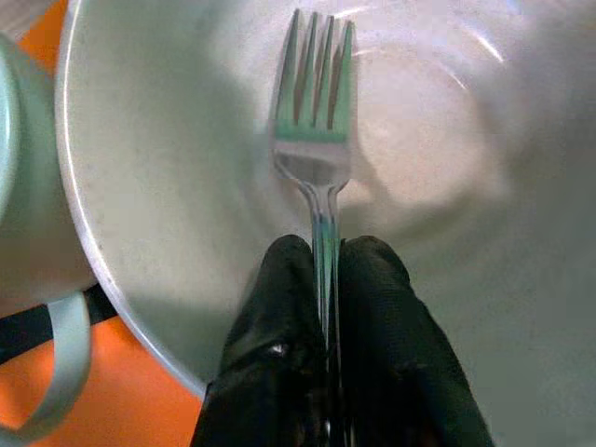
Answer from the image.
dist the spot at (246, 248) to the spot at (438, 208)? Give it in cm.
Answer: 6.3 centimetres
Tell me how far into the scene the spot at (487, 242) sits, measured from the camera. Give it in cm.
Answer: 11.7 centimetres
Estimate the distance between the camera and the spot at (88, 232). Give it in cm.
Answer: 8.4 centimetres
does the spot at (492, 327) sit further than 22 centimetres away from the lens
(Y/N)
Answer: N
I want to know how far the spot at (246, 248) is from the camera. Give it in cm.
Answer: 11.6 centimetres
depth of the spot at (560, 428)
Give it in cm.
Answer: 7.8 centimetres
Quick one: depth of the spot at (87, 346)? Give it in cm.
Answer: 13.7 centimetres
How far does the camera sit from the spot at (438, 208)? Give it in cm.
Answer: 12.3 centimetres
